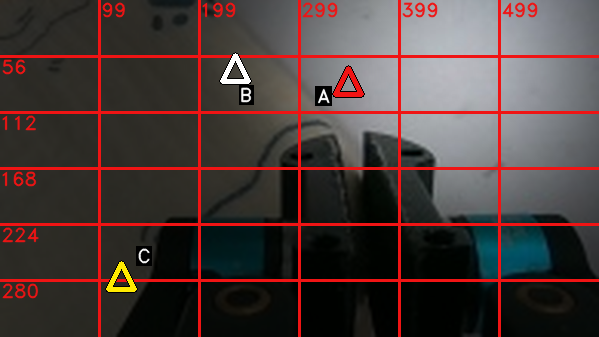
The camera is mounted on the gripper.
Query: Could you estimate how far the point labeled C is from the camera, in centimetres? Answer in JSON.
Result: {"value_cm": 13.9}
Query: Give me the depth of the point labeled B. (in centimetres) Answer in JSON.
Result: {"value_cm": 15.8}
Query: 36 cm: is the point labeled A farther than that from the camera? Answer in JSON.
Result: {"value": false}
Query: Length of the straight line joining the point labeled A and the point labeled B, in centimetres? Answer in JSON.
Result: {"value_cm": 2.7}
